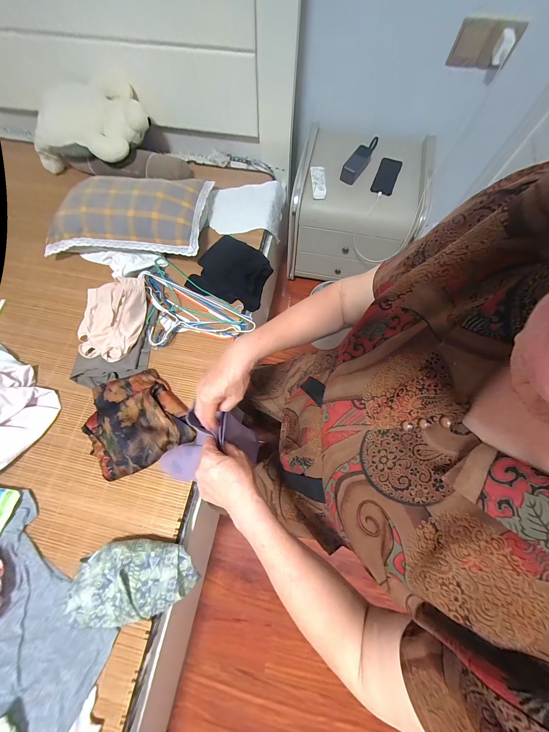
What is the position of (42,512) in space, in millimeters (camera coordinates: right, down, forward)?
(-587, 371, 602)

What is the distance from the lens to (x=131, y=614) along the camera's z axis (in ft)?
1.667

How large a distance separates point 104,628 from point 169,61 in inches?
66.57

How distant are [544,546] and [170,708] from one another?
50.51 inches

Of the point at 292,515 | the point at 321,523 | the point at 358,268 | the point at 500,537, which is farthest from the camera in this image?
the point at 358,268

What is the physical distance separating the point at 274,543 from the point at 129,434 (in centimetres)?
50.1

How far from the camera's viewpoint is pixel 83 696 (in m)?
0.486

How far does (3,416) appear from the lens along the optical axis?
627 millimetres

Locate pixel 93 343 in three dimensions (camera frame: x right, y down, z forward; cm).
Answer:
(-52.4, -6.7, 69.1)

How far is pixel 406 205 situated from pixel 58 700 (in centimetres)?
158.2

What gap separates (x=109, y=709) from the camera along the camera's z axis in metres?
0.488

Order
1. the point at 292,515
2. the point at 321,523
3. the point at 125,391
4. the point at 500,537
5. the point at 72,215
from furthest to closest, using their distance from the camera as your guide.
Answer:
the point at 72,215
the point at 125,391
the point at 292,515
the point at 321,523
the point at 500,537

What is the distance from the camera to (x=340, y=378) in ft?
0.985

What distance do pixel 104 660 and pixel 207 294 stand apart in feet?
3.010

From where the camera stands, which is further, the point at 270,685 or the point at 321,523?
the point at 270,685

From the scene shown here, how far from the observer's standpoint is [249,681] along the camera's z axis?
31.73 inches

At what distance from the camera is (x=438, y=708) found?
0.174 metres

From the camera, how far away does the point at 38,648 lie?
50.5cm

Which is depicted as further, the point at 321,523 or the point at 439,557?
the point at 321,523

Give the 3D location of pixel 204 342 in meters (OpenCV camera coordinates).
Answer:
(-0.220, -0.075, 0.749)

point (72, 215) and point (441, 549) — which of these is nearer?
point (441, 549)

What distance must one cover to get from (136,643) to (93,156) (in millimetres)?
1504

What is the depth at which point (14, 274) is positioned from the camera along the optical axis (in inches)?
34.22
